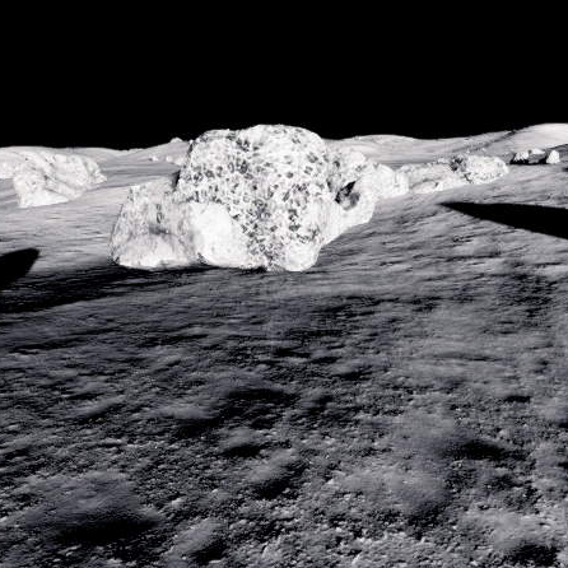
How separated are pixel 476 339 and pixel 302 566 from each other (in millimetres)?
8925

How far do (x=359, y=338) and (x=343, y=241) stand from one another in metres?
16.0

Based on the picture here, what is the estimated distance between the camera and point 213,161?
63.0 ft

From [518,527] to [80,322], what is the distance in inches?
526

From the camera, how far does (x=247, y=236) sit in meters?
19.8

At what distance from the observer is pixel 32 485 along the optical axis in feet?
20.5

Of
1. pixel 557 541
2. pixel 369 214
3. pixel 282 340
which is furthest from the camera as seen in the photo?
pixel 369 214

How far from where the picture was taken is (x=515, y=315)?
1409cm

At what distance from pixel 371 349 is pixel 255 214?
10097mm

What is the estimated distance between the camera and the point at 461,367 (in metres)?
10.5

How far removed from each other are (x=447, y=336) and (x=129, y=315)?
1077 centimetres

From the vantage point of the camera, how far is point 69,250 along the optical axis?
3539 centimetres

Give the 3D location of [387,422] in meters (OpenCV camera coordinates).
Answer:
(1.93, 2.59, 8.17)

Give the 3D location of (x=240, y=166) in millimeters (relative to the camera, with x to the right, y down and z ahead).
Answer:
(-2157, -5712, 19137)

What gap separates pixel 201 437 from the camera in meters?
7.56

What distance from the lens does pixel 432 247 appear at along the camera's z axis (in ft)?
77.6

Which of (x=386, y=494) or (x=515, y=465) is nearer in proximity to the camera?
(x=386, y=494)

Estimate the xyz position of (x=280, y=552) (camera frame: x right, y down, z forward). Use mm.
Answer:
(-68, 3300, 5330)

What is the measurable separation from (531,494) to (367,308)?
28.7 ft

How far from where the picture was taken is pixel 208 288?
18607mm

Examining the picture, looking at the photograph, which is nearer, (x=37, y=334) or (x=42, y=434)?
(x=42, y=434)

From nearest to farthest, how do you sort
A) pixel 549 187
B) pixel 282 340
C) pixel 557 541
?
1. pixel 557 541
2. pixel 282 340
3. pixel 549 187

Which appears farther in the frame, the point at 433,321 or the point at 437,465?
the point at 433,321
